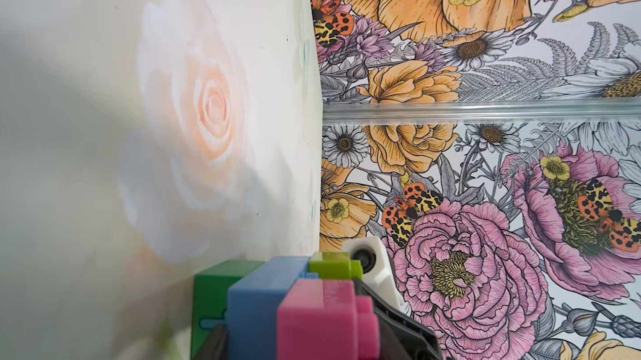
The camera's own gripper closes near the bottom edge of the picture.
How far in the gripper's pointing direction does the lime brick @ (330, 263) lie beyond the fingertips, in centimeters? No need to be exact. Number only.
5

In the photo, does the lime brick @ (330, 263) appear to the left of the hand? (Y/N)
N

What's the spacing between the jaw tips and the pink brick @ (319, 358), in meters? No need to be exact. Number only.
0.03

